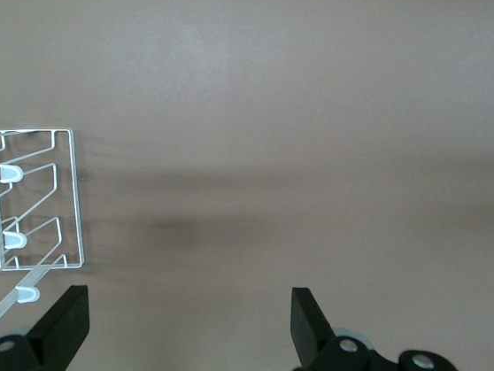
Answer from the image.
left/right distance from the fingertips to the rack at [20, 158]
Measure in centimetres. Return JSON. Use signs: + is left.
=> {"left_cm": 26.9}
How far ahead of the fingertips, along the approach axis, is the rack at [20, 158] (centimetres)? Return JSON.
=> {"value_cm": 33.2}
